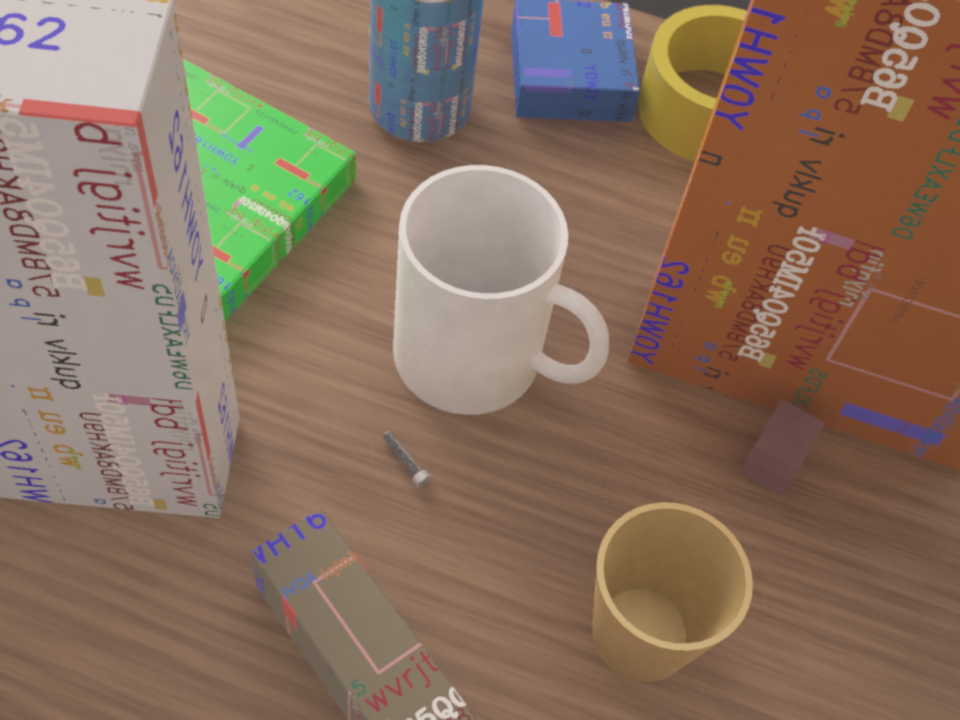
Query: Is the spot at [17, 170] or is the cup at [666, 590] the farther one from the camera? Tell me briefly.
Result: The cup at [666, 590].
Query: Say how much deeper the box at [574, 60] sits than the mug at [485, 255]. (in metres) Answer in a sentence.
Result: That's about 0.103 m.
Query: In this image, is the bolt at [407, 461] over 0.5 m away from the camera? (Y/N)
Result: Y
